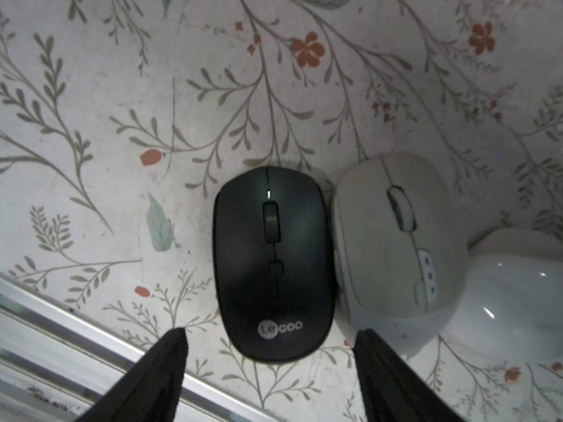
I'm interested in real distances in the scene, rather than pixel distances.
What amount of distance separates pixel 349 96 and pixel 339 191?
4.9 cm

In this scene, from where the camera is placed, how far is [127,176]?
12.0cm

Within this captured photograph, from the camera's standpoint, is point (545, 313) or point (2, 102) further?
point (545, 313)

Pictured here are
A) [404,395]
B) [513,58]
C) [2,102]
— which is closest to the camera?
[404,395]

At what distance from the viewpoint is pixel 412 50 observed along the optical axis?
0.12m

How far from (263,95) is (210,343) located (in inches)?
5.35

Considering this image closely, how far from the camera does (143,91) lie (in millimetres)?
113

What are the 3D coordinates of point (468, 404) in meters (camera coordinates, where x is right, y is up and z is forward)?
(0.132, -0.128, 0.174)

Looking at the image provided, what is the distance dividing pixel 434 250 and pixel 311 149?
7.2 centimetres

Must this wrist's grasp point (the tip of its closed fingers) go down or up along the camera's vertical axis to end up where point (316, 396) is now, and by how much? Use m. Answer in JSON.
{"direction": "down", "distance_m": 0.065}

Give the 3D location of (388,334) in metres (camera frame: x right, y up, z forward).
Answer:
(0.047, -0.051, 0.107)

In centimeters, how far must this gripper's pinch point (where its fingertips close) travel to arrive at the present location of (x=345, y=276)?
3.9

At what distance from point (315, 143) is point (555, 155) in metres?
0.14

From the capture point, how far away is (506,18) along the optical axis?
0.406ft

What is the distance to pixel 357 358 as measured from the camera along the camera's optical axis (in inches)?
3.86

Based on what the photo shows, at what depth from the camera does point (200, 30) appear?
0.11 metres

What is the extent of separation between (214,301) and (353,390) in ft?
0.36

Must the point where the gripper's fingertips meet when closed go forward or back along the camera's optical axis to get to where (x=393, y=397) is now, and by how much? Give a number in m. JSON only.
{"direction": "back", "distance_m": 0.026}

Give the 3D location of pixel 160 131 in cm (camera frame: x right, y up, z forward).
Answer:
(-6.1, 3.7, 11.7)

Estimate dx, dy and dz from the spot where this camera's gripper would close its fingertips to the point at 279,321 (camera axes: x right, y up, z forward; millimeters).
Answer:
(1, 1, 14)

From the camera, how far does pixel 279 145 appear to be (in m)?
0.12

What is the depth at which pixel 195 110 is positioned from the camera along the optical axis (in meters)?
0.12

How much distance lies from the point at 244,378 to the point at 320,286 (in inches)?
3.44

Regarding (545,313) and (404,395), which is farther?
(545,313)

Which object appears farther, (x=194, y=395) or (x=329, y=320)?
(x=194, y=395)

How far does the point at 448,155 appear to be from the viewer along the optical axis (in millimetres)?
135

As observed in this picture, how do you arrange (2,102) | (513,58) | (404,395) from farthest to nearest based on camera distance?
(513,58) > (2,102) > (404,395)
